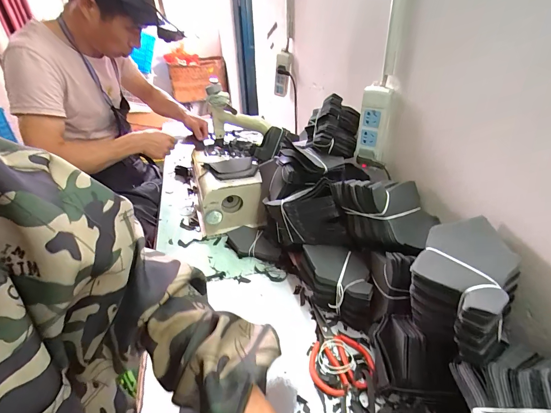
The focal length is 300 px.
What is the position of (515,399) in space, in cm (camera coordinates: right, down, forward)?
(25.4, 20.4, 32.2)

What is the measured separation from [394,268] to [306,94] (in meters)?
0.757

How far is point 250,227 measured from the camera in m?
0.863

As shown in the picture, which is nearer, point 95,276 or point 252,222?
point 95,276

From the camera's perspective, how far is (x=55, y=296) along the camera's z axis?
240 mm

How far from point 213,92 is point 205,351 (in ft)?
2.575

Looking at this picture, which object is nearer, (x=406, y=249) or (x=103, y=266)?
(x=103, y=266)

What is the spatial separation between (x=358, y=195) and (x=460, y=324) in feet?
0.841

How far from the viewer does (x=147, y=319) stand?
286mm

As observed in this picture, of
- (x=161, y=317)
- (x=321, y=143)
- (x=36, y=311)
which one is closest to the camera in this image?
(x=36, y=311)

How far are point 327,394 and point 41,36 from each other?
3.167 ft

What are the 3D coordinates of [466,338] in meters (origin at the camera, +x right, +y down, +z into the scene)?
(0.219, 0.151, 0.350)

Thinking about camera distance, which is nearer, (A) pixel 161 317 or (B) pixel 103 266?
(B) pixel 103 266

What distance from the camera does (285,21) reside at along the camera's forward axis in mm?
1053

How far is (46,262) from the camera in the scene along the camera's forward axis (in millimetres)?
230

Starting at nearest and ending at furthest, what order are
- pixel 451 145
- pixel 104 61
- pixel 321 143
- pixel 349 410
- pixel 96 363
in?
pixel 96 363 → pixel 349 410 → pixel 451 145 → pixel 321 143 → pixel 104 61

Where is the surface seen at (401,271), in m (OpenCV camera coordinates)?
(0.198, 0.102, 0.478)

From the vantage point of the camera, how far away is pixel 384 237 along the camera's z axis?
0.552 m

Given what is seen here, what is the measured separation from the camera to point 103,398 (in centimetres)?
37.5

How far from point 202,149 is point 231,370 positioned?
2.735ft

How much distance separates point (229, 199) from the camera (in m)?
0.835

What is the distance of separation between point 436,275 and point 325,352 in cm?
26.6

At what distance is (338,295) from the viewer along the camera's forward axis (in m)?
0.564
